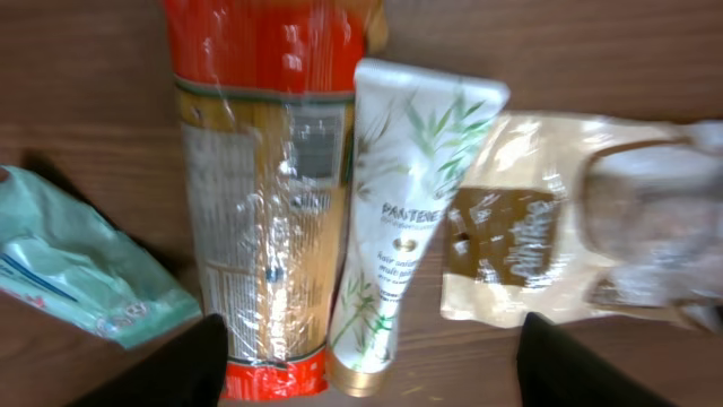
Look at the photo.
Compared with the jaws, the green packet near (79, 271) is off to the left.
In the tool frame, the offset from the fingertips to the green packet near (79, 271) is 6.3 inches to the left, 2.1 inches down and 3.8 inches forward.
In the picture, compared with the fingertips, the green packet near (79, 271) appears higher.
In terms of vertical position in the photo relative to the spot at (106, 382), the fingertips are further up.
